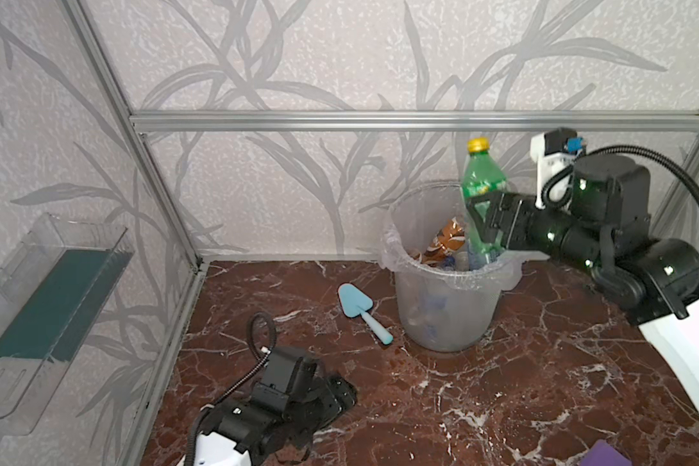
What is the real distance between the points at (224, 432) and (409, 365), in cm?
54.5
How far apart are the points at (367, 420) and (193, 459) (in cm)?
47.8
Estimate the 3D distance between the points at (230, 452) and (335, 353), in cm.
54.5
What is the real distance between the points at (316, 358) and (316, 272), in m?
0.607
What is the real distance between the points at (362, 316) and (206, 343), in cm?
35.8
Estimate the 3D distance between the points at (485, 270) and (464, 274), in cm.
3.9
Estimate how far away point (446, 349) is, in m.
1.054
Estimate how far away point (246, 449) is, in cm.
52.9
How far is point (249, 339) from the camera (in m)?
0.729
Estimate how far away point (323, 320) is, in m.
1.118
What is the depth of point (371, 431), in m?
0.937
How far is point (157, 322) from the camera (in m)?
1.120
